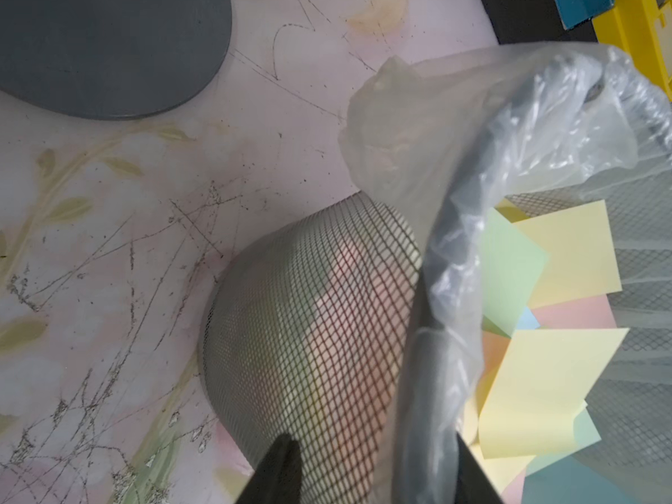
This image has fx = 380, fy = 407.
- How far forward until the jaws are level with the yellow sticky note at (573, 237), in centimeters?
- Around 12.5 centimeters to go.
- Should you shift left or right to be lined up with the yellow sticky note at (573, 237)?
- Right, I think.
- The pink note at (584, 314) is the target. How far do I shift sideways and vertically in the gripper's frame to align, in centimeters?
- Move the gripper 12.8 centimeters to the right and 4.8 centimeters down.
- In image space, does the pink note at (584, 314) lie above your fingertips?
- Yes.
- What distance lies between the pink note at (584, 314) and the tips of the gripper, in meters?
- 0.180 meters.
